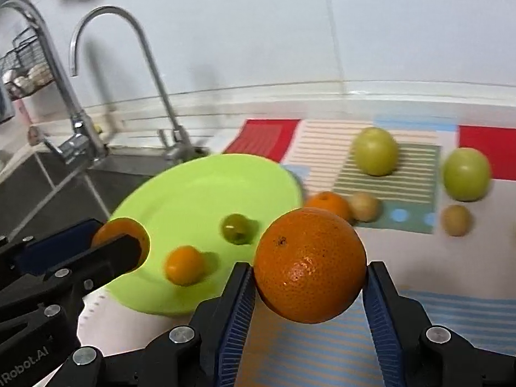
If the green tomato at (466, 172) were perfectly sharp in this shot, would any blur on the orange at (311, 263) come from it being behind the focus or in front of the focus?
in front of the focus

A speaker who always confuses left and right asks for 'the right one' of the orange at (311, 263) and the green tomato at (466, 172) in this picture. Which do they actually want, the green tomato at (466, 172) or the orange at (311, 263)?
the orange

If you read the image row by row starting at the top edge, which of the green tomato at (466, 172) or the orange at (311, 263) comes up first?
the green tomato

Which statement about distance from the camera is false: the green tomato at (466, 172) is nearer or the orange at (311, 263) is nearer?
the green tomato is nearer

Is a small leftward camera yaw a good way to centre the green tomato at (466, 172)?
no

